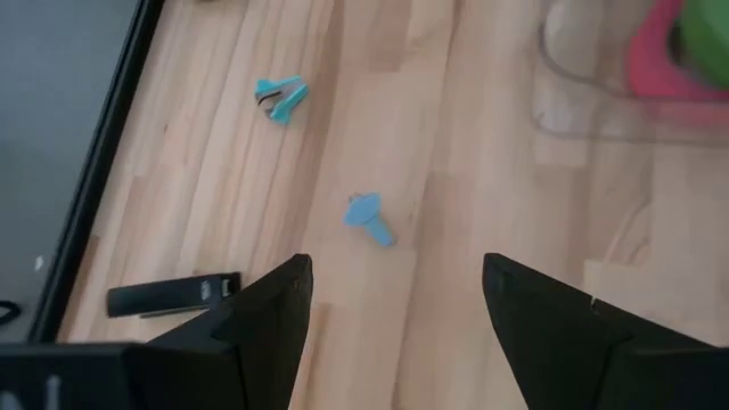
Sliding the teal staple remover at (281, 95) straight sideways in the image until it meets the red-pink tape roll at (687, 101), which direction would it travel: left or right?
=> right
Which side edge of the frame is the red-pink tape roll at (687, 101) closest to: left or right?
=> right
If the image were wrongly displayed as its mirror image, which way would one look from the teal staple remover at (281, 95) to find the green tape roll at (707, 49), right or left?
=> left
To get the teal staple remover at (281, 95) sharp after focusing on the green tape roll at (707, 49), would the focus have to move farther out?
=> yes
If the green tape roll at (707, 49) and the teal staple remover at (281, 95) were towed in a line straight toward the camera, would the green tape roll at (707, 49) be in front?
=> yes
